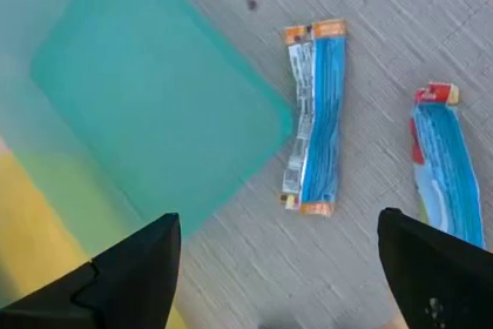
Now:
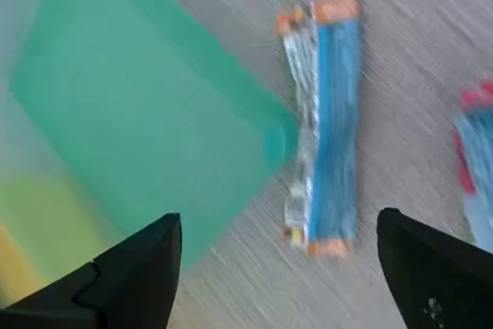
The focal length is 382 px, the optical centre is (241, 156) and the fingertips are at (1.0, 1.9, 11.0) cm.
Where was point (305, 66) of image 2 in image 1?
[304, 69]
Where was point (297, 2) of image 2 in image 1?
[299, 21]
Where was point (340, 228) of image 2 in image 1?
[325, 194]
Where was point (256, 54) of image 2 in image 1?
[264, 57]
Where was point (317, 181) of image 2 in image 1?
[310, 157]
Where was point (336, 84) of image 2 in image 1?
[328, 84]
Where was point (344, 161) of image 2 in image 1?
[330, 142]
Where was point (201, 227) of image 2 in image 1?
[206, 202]
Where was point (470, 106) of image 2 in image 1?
[420, 103]
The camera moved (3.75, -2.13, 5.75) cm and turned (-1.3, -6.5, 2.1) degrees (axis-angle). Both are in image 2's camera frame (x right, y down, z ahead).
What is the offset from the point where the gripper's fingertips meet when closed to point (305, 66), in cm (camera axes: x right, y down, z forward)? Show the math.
In image 1: (304, 69)
Lens distortion: small
Without the rotation = (304, 69) rotated by (1.3, 6.5, -2.1) degrees = (347, 54)
Parallax in x = 347 − 305 = 42 px
Pixels from centre = 347 − 241 = 106 px
Depth = (focal length × move right − pixels from centre × move ahead) ÷ parallax = (382 × 3.75 − 106 × 5.75) ÷ 42 = (1432.5 − 609.5) ÷ 42 = 823 ÷ 42 = 19.6 cm
Right of the camera = (x − centre x) × depth ÷ focal length = (305 − 241) × 19.6 ÷ 382 = 3.3 cm
Down from the camera = (y − centre y) × depth ÷ focal length = (66 − 156) × 19.6 ÷ 382 = -4.6 cm
Offset = (right, down, depth) − fingertips = (3.3, -4.6, 19.6) − (1.0, 1.9, 11.0) = (2.3, -6.5, 8.6) cm
Between the fingers? no
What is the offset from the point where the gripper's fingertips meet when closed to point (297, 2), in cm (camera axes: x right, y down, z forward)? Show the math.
In image 1: (299, 21)
Lens distortion: small
Without the rotation = (299, 21) rotated by (1.3, 6.5, -2.1) degrees = (340, 5)
Parallax in x = 340 − 297 = 43 px
Pixels from centre = 340 − 241 = 99 px
Depth = (focal length × move right − pixels from centre × move ahead) ÷ parallax = (382 × 3.75 − 99 × 5.75) ÷ 43 = (1432.5 − 569.25) ÷ 43 = 863.25 ÷ 43 = 20.1 cm
Right of the camera = (x − centre x) × depth ÷ focal length = (297 − 241) × 20.1 ÷ 382 = 2.9 cm
Down from the camera = (y − centre y) × depth ÷ focal length = (2 − 156) × 20.1 ÷ 382 = -8.1 cm
Offset = (right, down, depth) − fingertips = (2.9, -8.1, 20.1) − (1.0, 1.9, 11.0) = (1.9, -10.0, 9.1) cm
Between the fingers? no
